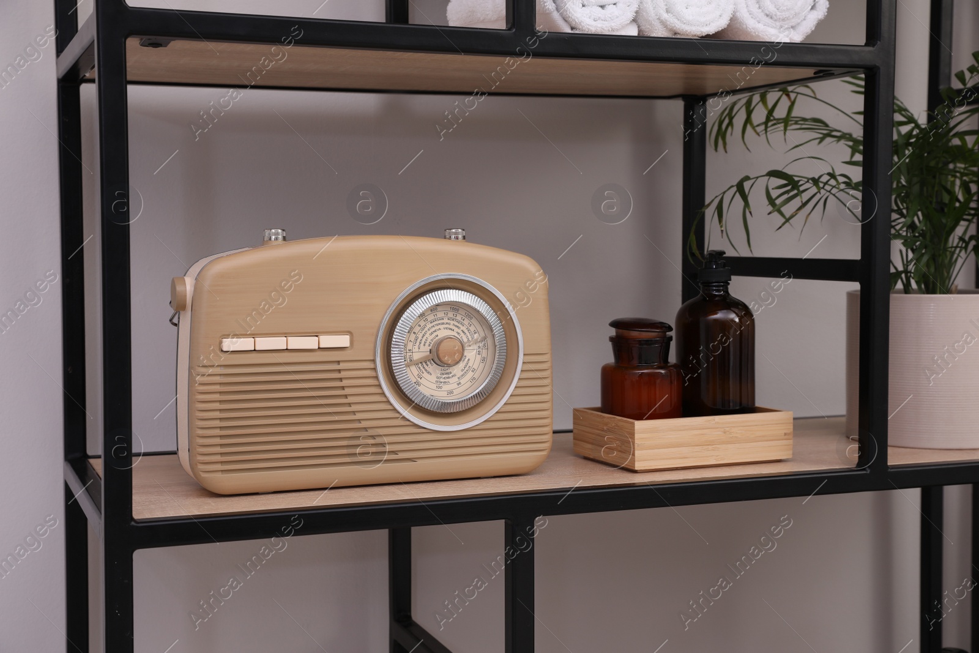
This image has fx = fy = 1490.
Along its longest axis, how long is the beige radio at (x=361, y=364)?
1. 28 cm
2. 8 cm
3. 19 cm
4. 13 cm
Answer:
1
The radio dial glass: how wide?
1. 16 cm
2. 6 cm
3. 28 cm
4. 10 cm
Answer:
4
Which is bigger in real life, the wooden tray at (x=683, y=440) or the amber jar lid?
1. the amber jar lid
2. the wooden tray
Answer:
2
